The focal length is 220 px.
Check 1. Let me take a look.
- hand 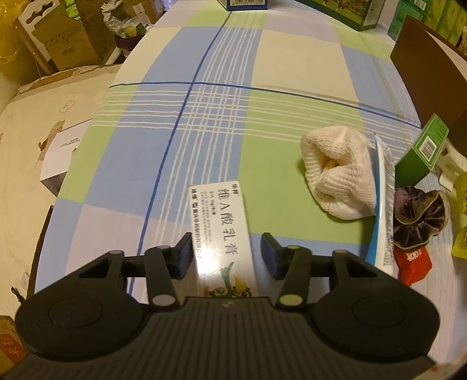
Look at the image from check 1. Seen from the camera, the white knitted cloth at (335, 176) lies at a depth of 14.6 cm.
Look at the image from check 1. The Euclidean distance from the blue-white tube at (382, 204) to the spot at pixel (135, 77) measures 31.9 cm.
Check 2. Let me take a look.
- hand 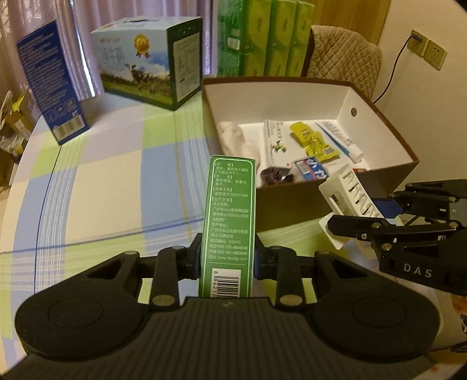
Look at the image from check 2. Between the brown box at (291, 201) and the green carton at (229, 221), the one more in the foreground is the green carton.
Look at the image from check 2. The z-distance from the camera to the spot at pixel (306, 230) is 31.9 cm.
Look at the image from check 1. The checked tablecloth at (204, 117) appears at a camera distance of 22.1 cm.
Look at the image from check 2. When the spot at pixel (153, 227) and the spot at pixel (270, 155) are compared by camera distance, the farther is the spot at pixel (270, 155).
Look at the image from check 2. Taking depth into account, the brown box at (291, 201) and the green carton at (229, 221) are 14.8 cm apart.
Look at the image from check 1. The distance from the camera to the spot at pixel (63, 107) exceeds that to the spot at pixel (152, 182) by 42.1 cm.
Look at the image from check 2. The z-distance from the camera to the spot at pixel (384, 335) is 3.8 cm.
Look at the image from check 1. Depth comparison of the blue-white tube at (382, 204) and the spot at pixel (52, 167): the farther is the spot at pixel (52, 167).
